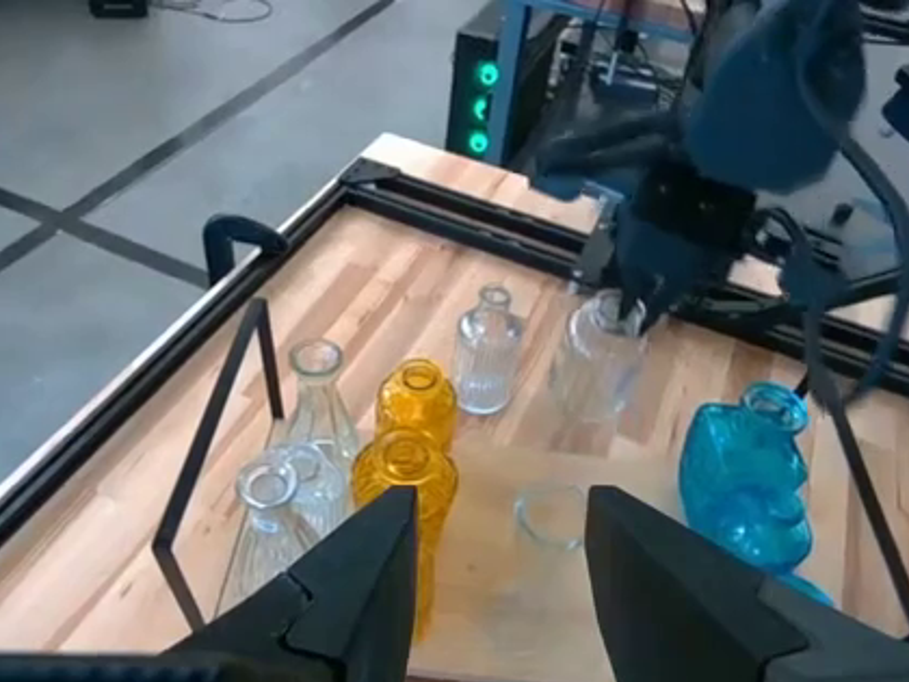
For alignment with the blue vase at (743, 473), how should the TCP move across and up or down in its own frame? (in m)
right 0.197 m; down 0.165 m
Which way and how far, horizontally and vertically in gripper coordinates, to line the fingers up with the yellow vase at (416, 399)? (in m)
left 0.034 m; down 0.121 m
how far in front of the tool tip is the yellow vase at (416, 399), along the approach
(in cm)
about 38.1 cm
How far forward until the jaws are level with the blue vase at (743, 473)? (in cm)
about 35.0 cm
